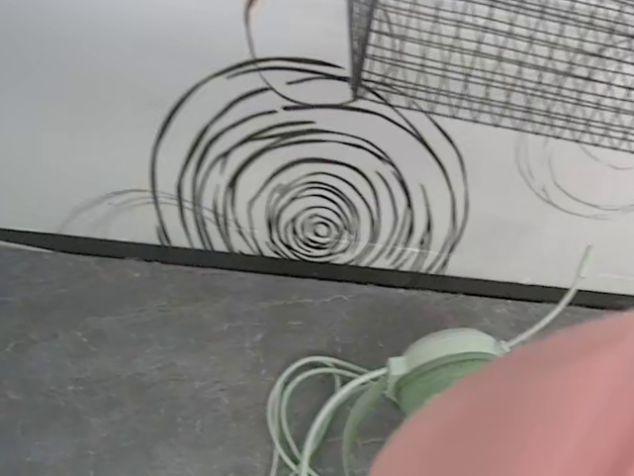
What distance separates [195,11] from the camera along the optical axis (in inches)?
22.79

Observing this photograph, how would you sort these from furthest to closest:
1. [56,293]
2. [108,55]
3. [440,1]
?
[56,293]
[108,55]
[440,1]

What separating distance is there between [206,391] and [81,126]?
0.801ft

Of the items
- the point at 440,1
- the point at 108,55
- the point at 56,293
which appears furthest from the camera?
the point at 56,293

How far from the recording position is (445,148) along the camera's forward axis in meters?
0.655

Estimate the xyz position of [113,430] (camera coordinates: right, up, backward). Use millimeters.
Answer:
(-169, -154, -567)

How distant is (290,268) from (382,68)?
22.3 centimetres

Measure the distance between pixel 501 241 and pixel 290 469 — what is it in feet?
1.103

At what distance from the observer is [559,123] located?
619 mm

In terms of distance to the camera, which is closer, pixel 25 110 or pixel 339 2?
pixel 339 2

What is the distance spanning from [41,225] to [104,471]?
10.87 inches

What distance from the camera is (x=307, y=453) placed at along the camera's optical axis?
0.564 m

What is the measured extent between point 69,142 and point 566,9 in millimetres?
444

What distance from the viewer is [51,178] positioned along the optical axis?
0.688 m

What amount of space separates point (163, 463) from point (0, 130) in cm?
31.2

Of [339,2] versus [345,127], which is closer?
[339,2]

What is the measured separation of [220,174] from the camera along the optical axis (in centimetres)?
68.1

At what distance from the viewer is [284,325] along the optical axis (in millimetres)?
655

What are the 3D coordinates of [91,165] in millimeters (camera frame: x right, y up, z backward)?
(-204, 54, -678)

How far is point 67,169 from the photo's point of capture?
0.684 m

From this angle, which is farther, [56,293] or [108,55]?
[56,293]

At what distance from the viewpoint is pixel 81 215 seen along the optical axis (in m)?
0.717

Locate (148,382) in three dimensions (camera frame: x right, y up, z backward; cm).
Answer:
(-14.6, -12.2, -59.9)
